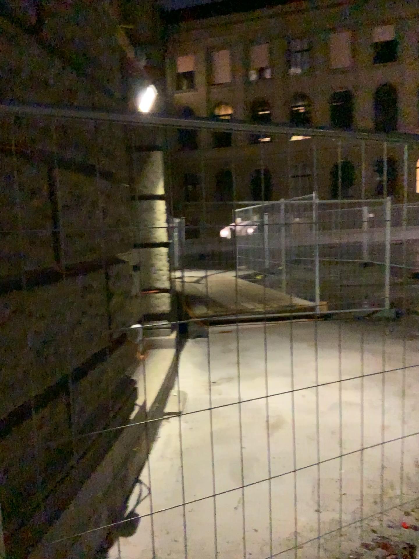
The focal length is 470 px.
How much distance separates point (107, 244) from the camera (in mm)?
2684

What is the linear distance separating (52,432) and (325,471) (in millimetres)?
1924

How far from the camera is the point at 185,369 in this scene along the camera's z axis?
14.3ft

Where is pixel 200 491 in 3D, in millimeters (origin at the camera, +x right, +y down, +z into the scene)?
(-47, 1303, 2785)

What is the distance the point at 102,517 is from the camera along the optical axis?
2.16 metres

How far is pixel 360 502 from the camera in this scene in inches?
106

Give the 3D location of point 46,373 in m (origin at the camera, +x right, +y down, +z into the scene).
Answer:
(-0.66, 0.41, 1.89)

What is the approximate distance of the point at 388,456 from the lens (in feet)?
9.90

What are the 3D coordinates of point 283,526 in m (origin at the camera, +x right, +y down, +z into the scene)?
(0.40, 1.36, 2.50)

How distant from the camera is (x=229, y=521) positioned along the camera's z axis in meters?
2.52

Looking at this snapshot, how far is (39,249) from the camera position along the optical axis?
1947mm

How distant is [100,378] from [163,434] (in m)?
1.20

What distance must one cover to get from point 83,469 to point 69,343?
0.56 m

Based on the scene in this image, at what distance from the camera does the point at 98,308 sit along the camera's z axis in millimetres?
2521

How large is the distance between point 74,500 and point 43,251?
110 cm

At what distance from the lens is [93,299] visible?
8.09 ft
